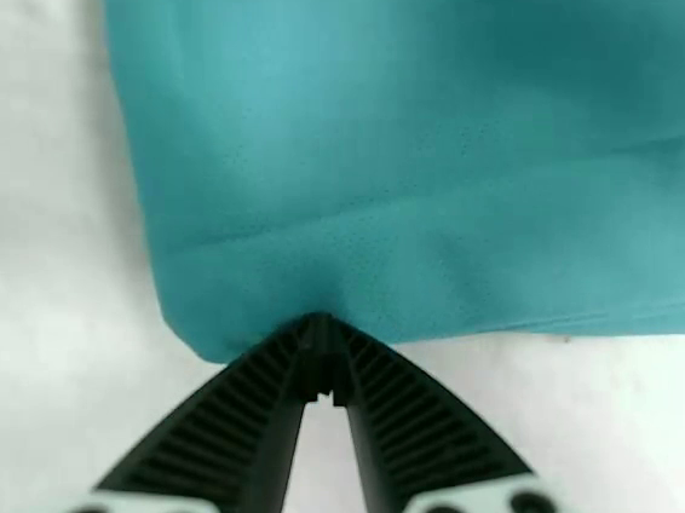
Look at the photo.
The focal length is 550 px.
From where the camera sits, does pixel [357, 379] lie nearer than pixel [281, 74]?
yes
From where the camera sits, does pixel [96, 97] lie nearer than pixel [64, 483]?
yes
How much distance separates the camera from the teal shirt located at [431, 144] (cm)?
14.0 cm
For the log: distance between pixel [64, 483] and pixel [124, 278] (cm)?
6.3 cm
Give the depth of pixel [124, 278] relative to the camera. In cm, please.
14.6 cm
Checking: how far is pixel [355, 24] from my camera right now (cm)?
13.6 cm
